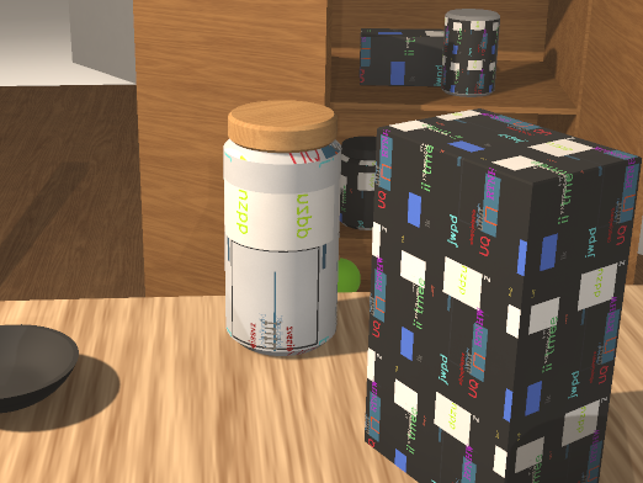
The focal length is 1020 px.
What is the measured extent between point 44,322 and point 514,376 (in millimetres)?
333

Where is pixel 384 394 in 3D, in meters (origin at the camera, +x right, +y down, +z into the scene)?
(0.031, 0.075, 0.502)

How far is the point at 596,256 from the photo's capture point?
1.413ft

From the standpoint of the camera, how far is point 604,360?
1.503 ft

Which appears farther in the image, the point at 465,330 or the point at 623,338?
the point at 623,338

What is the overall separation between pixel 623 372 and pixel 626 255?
0.178 meters

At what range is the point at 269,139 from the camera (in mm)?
554

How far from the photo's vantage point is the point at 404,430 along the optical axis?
494mm

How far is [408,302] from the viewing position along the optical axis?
471mm

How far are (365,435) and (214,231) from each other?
0.870m

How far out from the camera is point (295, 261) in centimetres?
57.9

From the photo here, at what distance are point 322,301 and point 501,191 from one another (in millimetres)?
212

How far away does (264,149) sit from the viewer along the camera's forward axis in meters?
0.557

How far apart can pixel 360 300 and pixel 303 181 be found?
14.4cm

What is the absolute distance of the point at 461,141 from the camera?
444 mm

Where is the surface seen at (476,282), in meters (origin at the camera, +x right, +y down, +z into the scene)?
(0.064, 0.017, 0.430)

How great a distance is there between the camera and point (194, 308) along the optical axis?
2.176 feet

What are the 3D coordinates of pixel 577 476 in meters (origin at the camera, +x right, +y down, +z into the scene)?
(0.116, 0.106, 0.475)

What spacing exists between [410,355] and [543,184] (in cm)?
11.9
